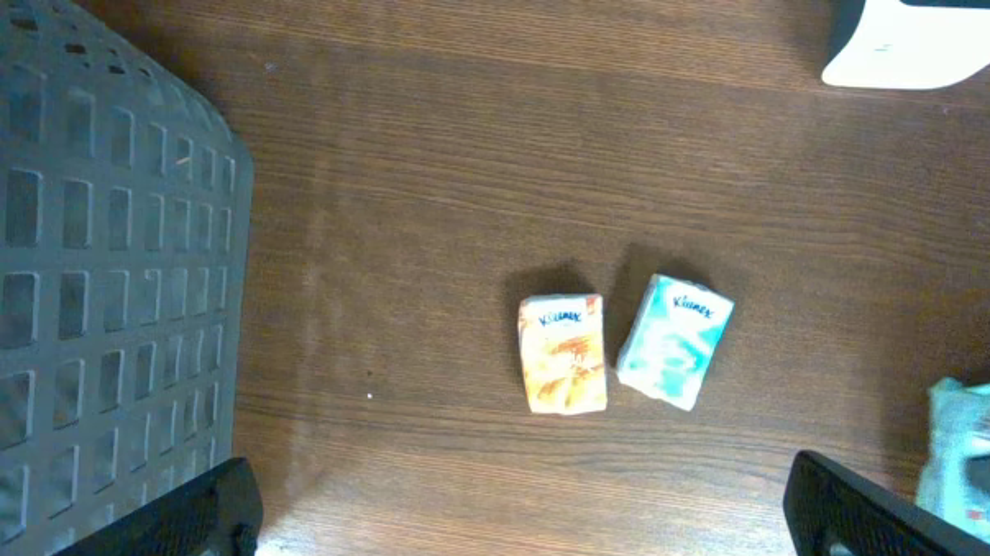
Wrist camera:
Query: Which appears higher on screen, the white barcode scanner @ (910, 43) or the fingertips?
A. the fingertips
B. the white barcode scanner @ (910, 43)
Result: B
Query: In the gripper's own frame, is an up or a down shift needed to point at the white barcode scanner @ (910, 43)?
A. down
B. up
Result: B
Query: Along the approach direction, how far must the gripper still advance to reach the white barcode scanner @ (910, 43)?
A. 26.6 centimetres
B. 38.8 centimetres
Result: A
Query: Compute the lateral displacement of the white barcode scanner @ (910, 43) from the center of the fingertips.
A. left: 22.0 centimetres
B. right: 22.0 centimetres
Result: B
